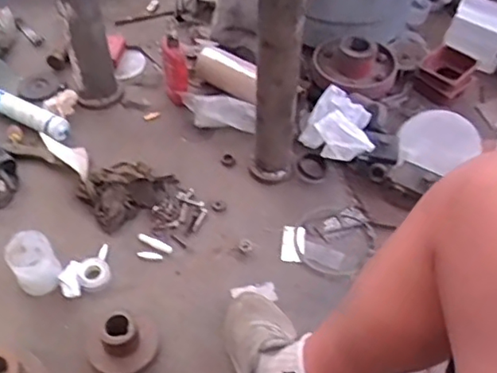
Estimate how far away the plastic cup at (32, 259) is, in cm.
105.9
